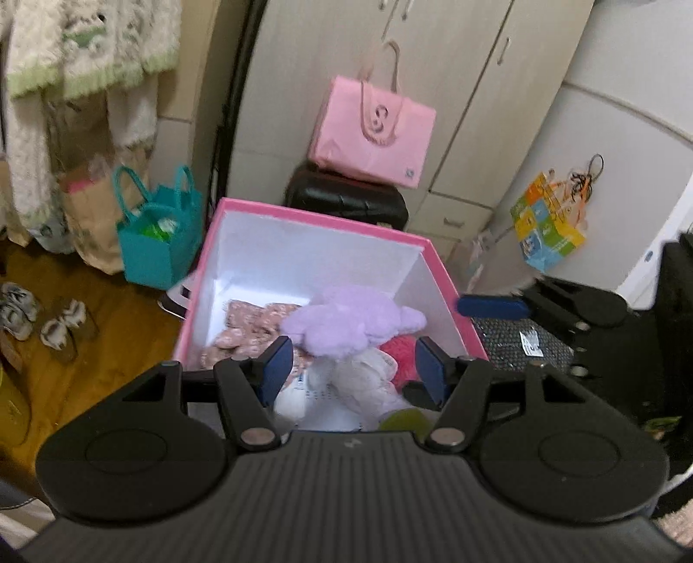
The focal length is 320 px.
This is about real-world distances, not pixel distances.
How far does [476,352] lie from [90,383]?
1036 mm

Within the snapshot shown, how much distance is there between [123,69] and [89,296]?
783 mm

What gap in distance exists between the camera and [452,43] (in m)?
0.779

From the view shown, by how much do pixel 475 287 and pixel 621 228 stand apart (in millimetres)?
721

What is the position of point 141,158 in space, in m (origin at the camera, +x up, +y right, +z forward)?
(0.361, -0.686, 0.859)

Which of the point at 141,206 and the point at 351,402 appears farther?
the point at 141,206

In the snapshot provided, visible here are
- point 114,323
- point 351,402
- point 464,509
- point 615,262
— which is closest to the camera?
point 464,509

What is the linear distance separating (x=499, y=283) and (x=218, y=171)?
1.121m

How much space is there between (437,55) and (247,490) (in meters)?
1.062

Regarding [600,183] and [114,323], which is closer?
[600,183]

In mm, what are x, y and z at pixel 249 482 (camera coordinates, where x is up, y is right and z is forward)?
(-37, -17, 45)

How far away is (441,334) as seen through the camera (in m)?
0.276

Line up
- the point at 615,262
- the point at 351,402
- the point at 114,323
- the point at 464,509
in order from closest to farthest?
the point at 464,509, the point at 351,402, the point at 615,262, the point at 114,323

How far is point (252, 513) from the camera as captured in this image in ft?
0.125

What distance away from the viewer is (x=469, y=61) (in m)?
0.823

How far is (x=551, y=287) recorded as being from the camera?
20.0cm

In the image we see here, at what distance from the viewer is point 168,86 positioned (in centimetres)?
81.8

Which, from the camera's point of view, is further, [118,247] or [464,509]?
[118,247]

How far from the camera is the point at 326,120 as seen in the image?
0.807 m

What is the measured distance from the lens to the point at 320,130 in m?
0.813

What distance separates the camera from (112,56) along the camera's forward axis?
0.467 metres

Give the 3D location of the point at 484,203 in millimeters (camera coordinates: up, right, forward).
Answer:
(264, 549, 1224)

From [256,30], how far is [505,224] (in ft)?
3.721
